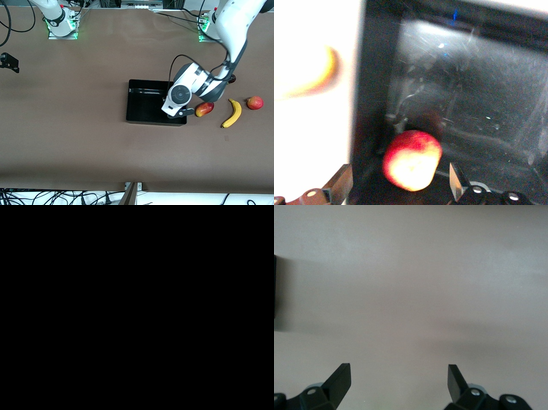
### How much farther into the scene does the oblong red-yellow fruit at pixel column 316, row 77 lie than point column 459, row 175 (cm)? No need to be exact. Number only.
8

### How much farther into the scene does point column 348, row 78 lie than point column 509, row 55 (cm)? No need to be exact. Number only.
5

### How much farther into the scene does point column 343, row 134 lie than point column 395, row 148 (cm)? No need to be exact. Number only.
8

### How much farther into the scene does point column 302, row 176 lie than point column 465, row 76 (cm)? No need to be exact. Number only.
15

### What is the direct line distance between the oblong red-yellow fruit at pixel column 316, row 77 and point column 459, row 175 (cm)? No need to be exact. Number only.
19

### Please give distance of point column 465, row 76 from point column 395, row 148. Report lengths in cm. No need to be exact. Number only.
13

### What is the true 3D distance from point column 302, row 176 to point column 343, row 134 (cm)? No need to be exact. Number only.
18

